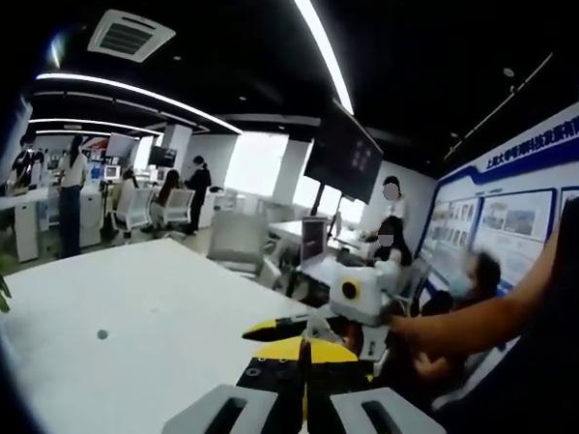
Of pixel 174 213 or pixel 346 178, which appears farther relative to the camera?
pixel 174 213

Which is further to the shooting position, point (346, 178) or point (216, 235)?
point (216, 235)

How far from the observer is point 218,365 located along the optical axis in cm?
38.7

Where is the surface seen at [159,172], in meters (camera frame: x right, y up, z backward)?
(-2.245, 0.829, -2.952)

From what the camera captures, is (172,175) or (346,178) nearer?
(346,178)

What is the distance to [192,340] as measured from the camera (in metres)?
0.441

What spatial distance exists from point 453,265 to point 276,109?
158.95 inches

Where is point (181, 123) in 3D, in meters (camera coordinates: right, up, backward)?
(-3.246, 2.880, -5.041)

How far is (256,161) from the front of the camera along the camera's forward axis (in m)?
5.089

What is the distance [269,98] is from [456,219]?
145.72 inches

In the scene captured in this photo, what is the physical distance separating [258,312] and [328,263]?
53.5cm

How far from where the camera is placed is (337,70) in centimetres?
160.1

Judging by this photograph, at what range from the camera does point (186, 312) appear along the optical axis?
1.802 feet

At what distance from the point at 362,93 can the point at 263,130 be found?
3.117 meters

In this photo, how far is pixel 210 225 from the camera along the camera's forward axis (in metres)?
4.151

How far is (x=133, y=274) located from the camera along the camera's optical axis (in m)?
0.632

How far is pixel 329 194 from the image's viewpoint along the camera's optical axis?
4.417m

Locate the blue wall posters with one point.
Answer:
(500, 217)
